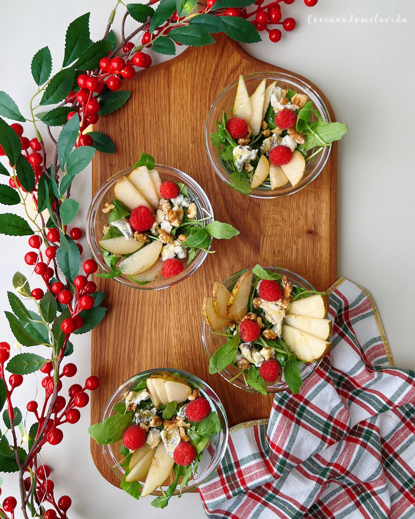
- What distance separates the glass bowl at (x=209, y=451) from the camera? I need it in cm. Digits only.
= 64.5
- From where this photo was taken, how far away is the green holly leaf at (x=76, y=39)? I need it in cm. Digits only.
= 63.2
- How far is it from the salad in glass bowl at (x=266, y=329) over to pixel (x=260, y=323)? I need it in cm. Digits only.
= 0.8
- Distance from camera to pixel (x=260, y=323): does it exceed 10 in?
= yes
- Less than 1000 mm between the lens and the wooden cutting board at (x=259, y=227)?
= yes
